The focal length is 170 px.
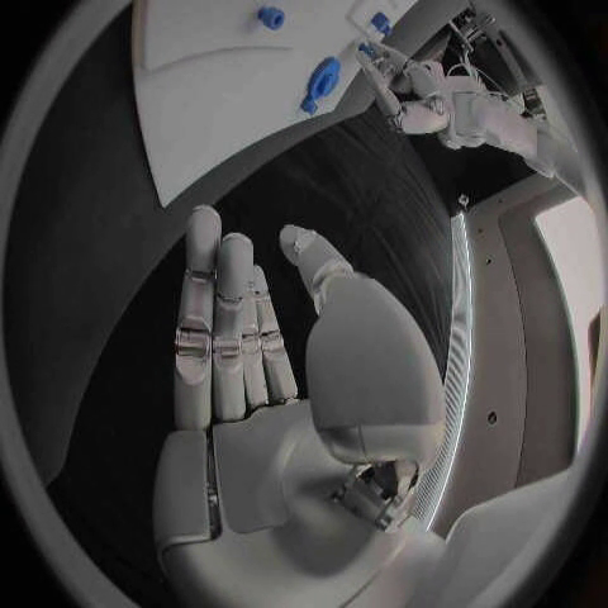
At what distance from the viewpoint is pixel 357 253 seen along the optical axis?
81.2 centimetres

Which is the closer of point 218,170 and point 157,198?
point 157,198

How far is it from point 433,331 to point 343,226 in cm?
100.3

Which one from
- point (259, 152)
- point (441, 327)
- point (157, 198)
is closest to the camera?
point (157, 198)

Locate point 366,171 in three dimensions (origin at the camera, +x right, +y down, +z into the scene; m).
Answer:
(0.467, -0.735, 0.998)

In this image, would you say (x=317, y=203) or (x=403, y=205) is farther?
(x=403, y=205)

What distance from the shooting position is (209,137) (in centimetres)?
12.1

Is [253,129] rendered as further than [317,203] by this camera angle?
No

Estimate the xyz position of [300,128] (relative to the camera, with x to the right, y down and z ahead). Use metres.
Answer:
(0.003, -0.293, 0.285)

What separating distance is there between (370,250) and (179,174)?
0.91 metres

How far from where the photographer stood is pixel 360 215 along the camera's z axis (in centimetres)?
86.2

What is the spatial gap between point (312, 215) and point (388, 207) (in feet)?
2.37

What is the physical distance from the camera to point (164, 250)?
0.626 ft

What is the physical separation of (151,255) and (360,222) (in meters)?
0.92

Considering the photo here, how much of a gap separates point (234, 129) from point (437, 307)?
5.334ft

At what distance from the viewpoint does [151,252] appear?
167mm

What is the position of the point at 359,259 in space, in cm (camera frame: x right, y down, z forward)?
(30.0, -18.0, 81.4)

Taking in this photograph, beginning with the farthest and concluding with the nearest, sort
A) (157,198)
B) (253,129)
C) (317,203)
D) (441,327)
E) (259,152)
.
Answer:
(441,327), (317,203), (259,152), (253,129), (157,198)

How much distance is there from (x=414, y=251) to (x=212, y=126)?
1429 millimetres

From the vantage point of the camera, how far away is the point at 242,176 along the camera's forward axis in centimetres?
25.3

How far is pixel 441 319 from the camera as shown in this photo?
1182 millimetres

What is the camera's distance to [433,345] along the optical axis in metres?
1.05

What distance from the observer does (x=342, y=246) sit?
0.77m
